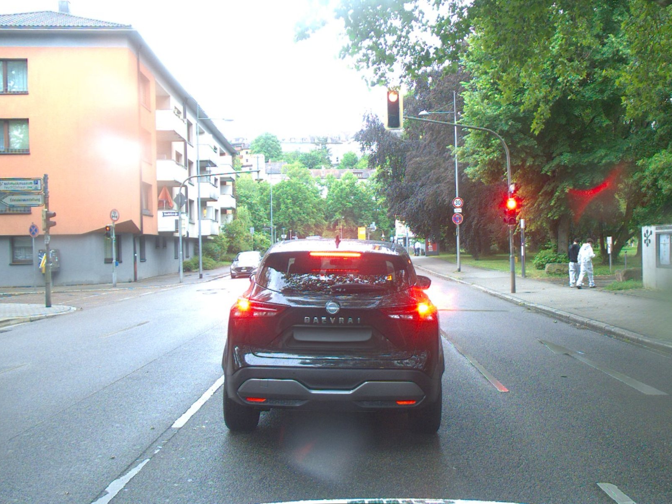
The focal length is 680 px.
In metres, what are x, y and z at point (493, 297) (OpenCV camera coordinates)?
(5.10, 1.40, 21.77)

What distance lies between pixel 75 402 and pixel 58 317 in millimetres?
12011

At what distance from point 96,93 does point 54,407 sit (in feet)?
96.8

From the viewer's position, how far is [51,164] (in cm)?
3371

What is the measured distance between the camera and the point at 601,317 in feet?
47.2

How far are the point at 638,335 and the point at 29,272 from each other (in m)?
30.1

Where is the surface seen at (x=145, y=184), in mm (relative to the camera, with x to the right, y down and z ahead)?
(-10404, -3512, 37594)

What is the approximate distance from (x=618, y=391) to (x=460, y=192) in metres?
40.6

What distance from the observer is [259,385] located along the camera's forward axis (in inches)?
200

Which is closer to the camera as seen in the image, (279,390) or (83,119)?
(279,390)

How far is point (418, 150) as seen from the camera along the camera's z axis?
181 feet

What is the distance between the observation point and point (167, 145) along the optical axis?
43683 millimetres

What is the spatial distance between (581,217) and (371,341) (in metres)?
36.4

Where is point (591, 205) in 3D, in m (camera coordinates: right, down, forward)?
(12.56, -2.19, 32.81)

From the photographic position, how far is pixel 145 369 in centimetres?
894

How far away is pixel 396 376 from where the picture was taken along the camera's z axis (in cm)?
513

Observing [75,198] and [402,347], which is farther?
[75,198]

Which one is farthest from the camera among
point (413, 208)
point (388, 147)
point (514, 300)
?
point (388, 147)

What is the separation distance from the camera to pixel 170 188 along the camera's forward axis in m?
43.7

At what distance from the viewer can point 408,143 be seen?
209 ft

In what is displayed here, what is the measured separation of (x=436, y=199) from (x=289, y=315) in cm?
4592

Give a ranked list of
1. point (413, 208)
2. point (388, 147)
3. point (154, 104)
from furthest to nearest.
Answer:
point (388, 147), point (413, 208), point (154, 104)

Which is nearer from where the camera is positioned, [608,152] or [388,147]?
[608,152]
